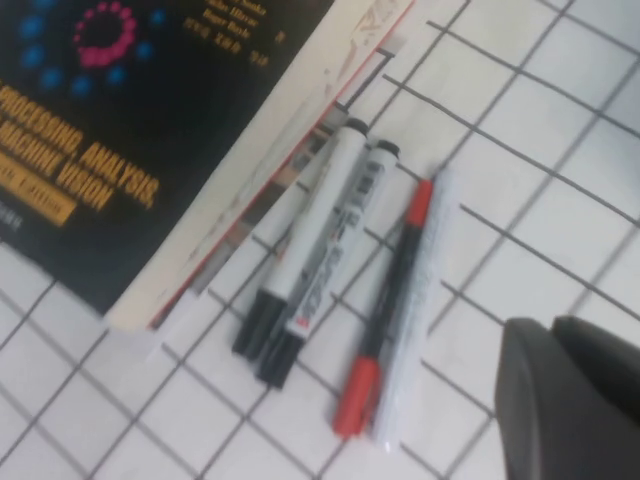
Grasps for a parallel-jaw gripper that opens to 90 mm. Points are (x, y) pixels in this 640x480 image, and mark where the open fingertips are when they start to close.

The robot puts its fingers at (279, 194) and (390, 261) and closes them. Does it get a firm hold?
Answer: No

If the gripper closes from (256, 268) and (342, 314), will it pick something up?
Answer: Yes

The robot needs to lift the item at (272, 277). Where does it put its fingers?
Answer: [[255, 272], [342, 309]]

